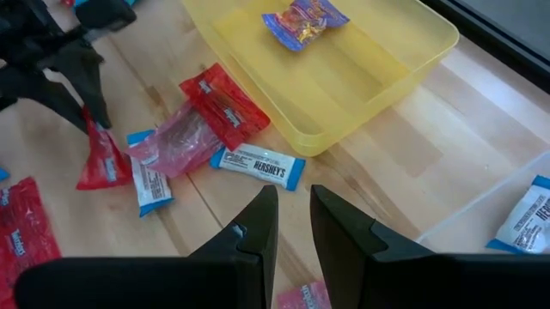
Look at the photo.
Find the left/right offset of the red candy packet @ <229, 112> relative to the tips of the gripper. (in centimetres)

About 5.8 centimetres left.

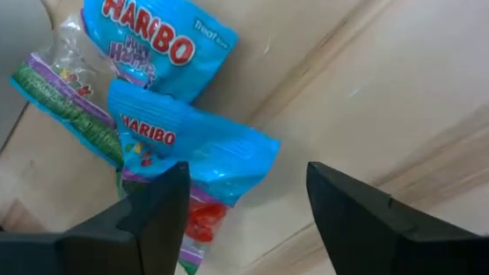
Find the left/right offset of the blue packet @ <229, 153> relative to the tips of the gripper. (in centimetres)

About 0.7 centimetres left.

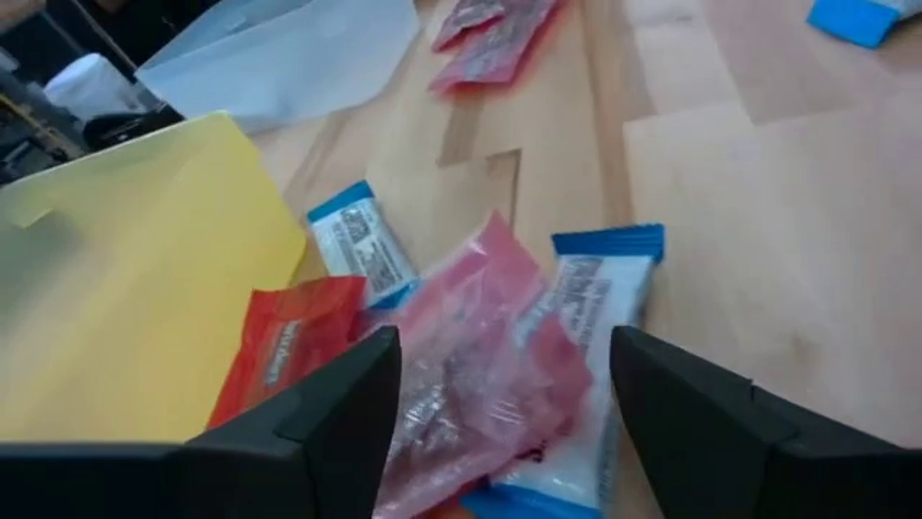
Find the left/right offset of the red packet @ <298, 322> relative to the tips of the gripper. (in centimetres)

About 6.9 centimetres left.

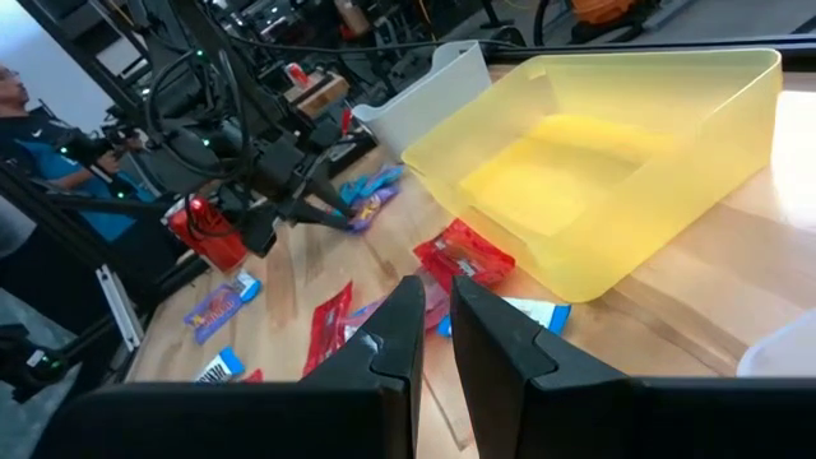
Find the left/right offset of the red candy packet @ <457, 254> relative to the tips of the gripper. (in centimetres)

About 3.0 centimetres right.

